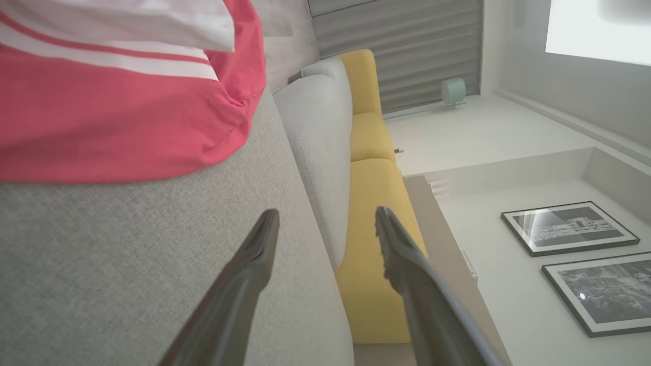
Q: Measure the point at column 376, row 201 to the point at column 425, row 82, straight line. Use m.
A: My estimate is 2.894 metres.
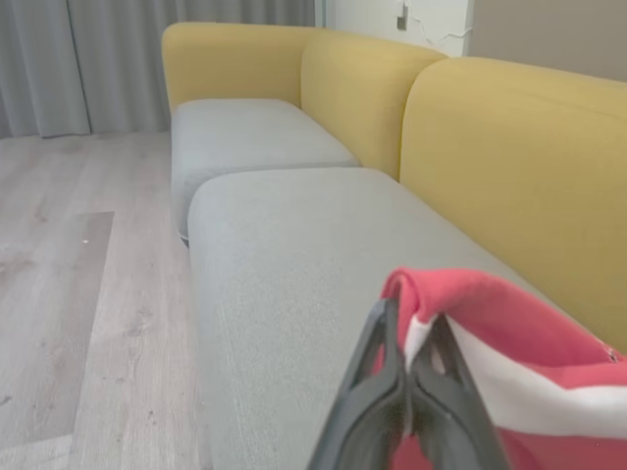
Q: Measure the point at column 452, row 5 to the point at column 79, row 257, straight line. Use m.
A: My estimate is 1.505 metres.
